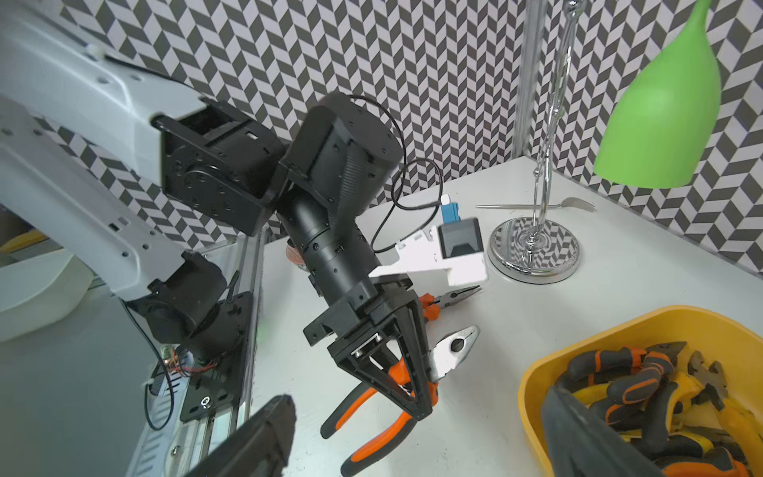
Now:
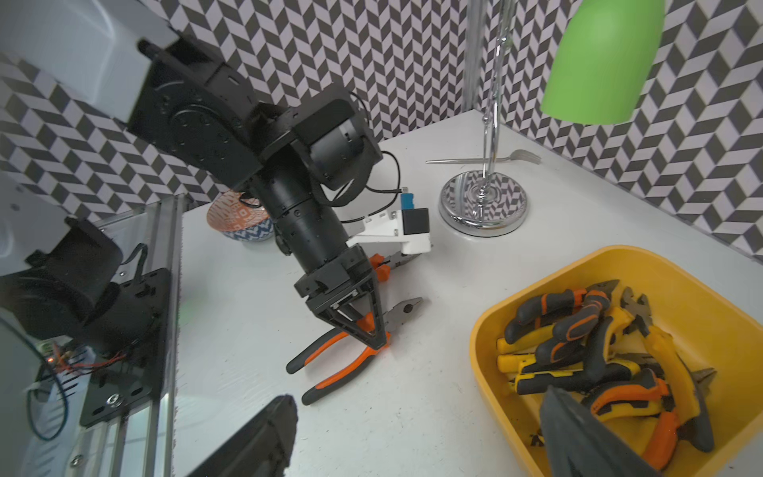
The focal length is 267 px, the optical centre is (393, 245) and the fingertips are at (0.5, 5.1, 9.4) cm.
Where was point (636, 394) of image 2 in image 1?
[707, 474]
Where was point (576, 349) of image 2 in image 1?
[634, 414]
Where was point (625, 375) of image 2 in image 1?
[694, 451]
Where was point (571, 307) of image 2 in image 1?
[629, 367]
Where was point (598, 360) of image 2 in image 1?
[659, 429]
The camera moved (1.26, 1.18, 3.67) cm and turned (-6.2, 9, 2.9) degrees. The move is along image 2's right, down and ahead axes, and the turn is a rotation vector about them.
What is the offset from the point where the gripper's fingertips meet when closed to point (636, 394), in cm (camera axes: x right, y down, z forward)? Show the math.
Match in image 1: (707, 474)
Lens distortion: small, but non-square pixels can throw off triangulation
Depth by eye: about 22.3 cm
Right of the camera: about 20.3 cm
Down from the camera: about 11.6 cm
From the fingertips = (right, down, depth) - fingertips = (20.3, 11.6, 22.3) - (0.5, 5.1, 9.4) = (19.8, 6.5, 12.9) cm
Between the fingers? no
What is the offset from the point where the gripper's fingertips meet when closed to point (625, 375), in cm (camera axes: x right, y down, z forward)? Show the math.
Match in image 1: (694, 451)
Lens distortion: small, but non-square pixels can throw off triangulation
Depth by eye: about 23.7 cm
Right of the camera: about 20.6 cm
Down from the camera: about 10.8 cm
From the fingertips = (right, down, depth) - fingertips = (20.6, 10.8, 23.7) - (0.5, 5.1, 9.4) = (20.1, 5.7, 14.3) cm
Between the fingers? no
